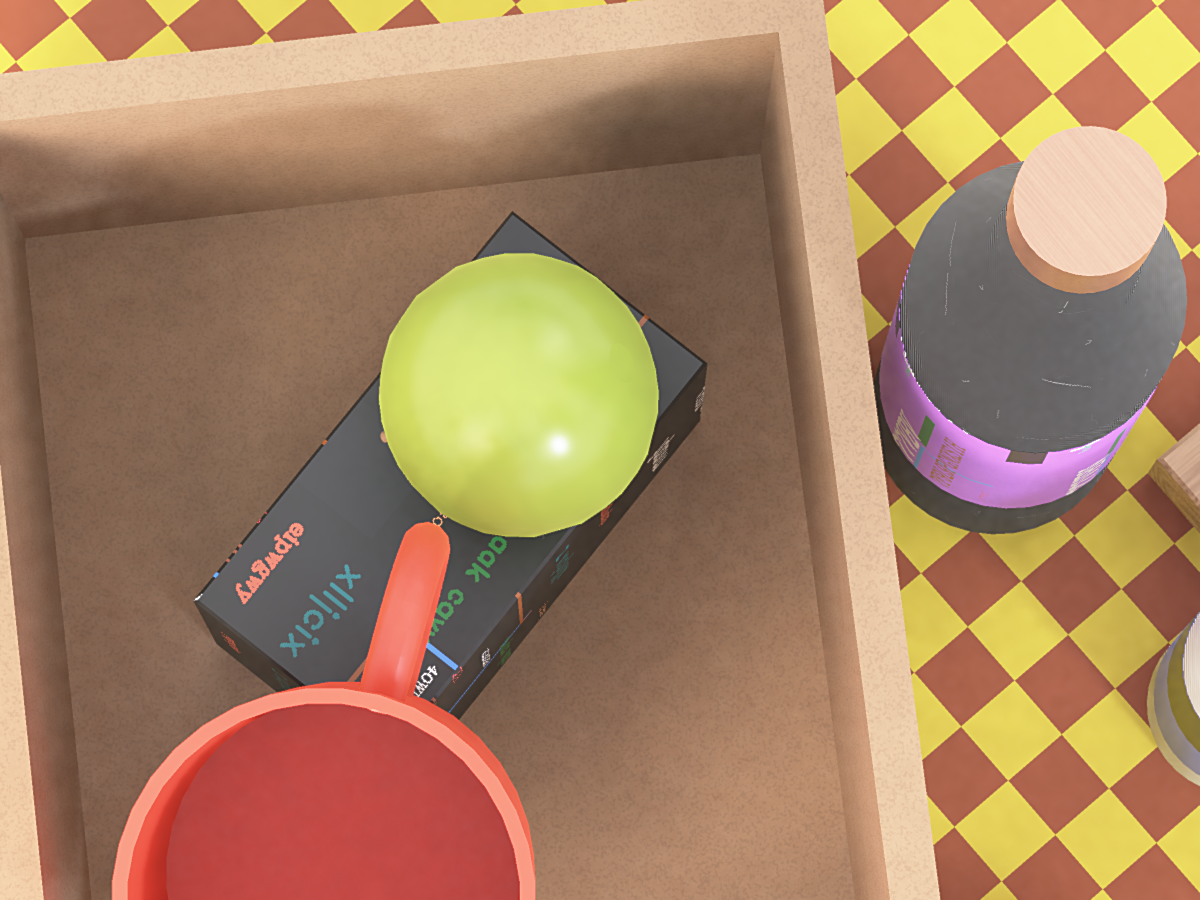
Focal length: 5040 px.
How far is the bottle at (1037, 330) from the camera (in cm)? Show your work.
Real span ~ 5.8 cm
Edges: (909, 266), (1155, 389)
Apparent span = sqrt((1155 - 909)**2 + (389 - 266)**2) = 275 px
Distance from the camera = focal length * real span / apparent span = 5040 * 5.8 / 275 = 106.3 cm
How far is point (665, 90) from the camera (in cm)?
114.6
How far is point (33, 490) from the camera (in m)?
1.162
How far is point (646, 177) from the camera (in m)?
1.220
